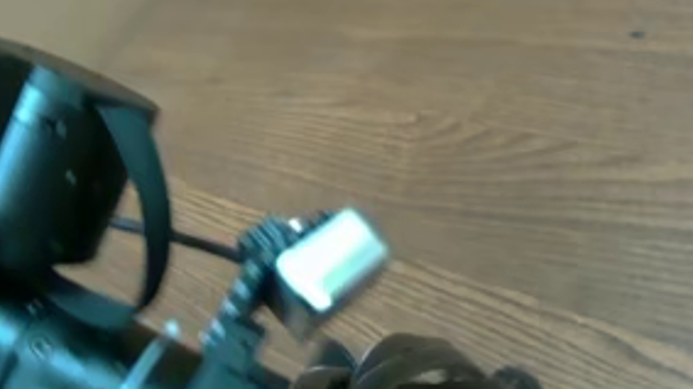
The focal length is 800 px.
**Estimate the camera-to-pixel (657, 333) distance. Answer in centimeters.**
44.1 cm

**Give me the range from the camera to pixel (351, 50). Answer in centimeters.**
73.8 cm

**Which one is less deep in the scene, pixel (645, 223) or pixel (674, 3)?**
pixel (645, 223)

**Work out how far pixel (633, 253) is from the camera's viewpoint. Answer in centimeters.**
47.9 cm

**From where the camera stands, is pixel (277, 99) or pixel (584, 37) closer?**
pixel (584, 37)

